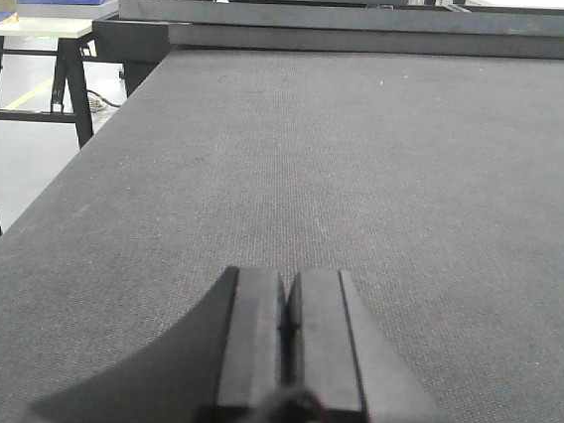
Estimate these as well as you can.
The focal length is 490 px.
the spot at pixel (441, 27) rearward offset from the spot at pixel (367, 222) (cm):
59.8
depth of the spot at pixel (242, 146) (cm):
51.7
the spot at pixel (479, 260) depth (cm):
35.8
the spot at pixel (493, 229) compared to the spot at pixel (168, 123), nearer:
spot at pixel (493, 229)
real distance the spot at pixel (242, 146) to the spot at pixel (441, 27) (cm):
67.1
